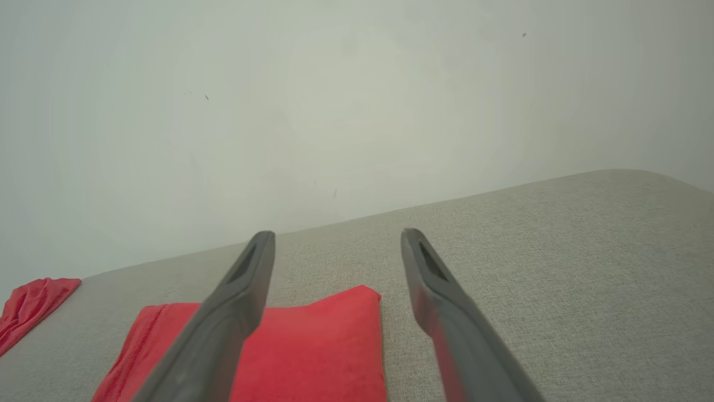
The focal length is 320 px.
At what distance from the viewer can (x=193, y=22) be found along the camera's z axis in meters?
0.576

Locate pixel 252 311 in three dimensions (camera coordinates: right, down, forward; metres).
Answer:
(-0.028, 0.030, 0.082)

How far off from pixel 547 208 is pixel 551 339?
20.9 centimetres

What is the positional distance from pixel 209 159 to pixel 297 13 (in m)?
0.320

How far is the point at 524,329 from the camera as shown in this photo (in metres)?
0.225

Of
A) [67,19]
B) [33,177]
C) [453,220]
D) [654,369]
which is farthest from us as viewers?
[33,177]

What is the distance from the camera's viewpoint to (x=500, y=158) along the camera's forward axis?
0.613 m

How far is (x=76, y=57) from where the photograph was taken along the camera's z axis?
0.611m

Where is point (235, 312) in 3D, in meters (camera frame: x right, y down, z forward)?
(-0.030, 0.028, 0.077)

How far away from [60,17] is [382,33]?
1.981ft

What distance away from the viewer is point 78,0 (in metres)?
0.578

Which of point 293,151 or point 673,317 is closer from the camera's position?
point 673,317

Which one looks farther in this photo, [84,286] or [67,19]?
[67,19]

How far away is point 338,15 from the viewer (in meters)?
0.558

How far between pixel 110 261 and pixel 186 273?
480mm

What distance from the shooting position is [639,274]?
0.248m

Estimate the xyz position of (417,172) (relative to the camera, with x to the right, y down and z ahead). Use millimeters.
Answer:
(119, -55, 633)

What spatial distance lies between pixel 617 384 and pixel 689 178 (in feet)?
2.119

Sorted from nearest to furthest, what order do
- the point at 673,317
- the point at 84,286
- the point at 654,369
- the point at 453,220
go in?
the point at 654,369 → the point at 673,317 → the point at 453,220 → the point at 84,286

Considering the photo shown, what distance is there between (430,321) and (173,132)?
70.4cm

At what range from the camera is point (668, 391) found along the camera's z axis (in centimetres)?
16.7

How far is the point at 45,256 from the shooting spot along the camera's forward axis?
0.773 m

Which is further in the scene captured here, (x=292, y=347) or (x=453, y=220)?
(x=453, y=220)
